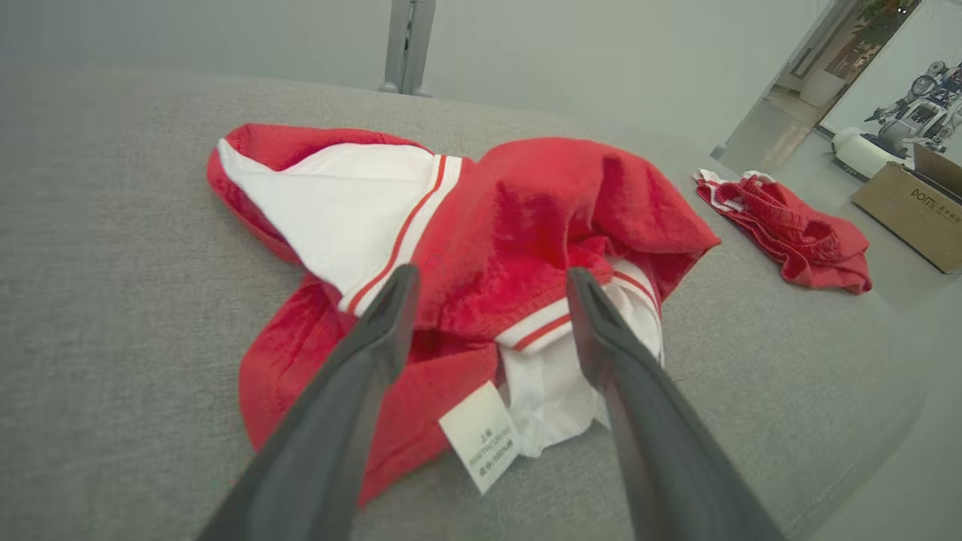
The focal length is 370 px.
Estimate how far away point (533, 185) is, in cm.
16.0
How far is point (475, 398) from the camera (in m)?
0.14
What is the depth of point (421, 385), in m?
0.14
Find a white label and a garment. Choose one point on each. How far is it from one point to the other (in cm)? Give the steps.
White label: at (482, 439), depth ≈ 13.9 cm
Garment: at (525, 218), depth ≈ 16.4 cm
Difference in the image plane ≈ 9.0 cm
Depth difference = 16.4 - 13.9 = 2.5 cm
Distance = sqrt(difference in the image plane^2 + depth difference^2) = sqrt(9.0^2 + 2.5^2) = 9.3 cm
